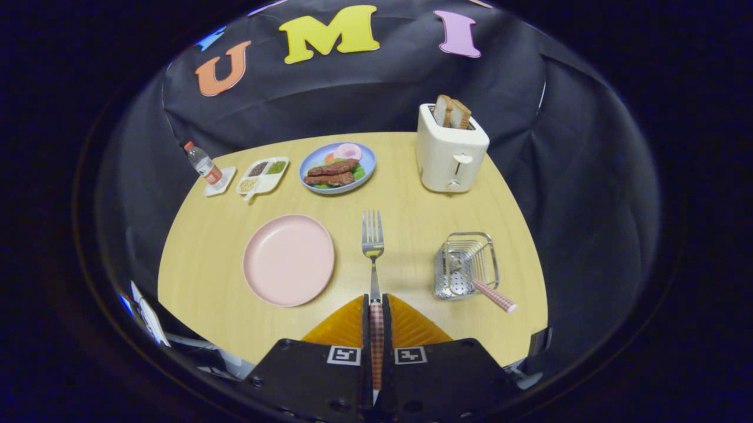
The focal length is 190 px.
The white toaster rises 0.179 meters from the table.
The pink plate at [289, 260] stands 0.017 meters high.
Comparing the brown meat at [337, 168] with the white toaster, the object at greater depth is the brown meat.
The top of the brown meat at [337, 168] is 0.050 meters above the table.
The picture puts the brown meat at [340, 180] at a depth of 0.423 meters.
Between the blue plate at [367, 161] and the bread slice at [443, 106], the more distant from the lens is the blue plate.
